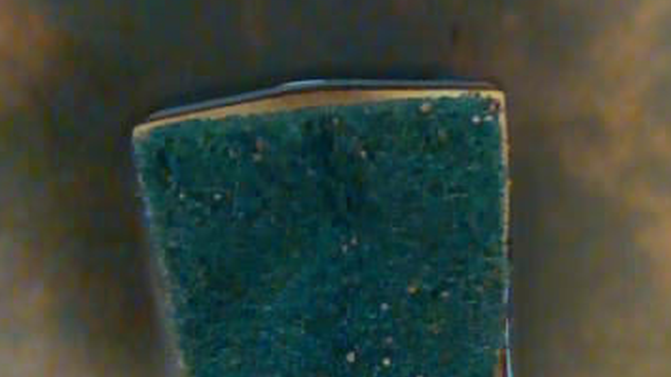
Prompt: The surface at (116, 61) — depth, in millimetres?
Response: about 109mm

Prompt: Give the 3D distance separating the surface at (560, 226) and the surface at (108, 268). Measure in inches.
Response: about 3.2in

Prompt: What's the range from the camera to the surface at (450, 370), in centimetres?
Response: about 8.2cm

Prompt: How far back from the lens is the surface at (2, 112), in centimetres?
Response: about 11.0cm

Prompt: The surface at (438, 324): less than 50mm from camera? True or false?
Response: false

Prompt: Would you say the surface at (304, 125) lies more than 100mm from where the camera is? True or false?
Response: false

